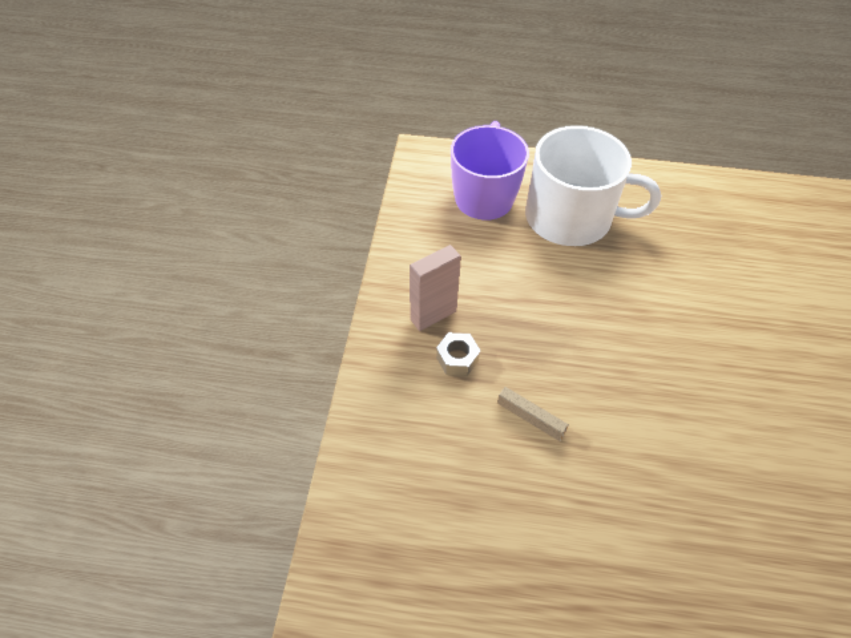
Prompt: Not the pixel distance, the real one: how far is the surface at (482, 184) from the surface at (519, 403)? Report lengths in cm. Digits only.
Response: 21.8

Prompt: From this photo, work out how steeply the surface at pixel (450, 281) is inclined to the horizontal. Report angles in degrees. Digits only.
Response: 90

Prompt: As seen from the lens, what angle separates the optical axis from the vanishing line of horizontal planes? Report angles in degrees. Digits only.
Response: 55

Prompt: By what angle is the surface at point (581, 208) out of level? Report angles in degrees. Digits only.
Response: 90

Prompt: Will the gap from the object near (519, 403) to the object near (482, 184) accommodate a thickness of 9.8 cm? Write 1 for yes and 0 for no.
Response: 1

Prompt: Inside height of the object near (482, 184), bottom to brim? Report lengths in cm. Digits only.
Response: 6.0

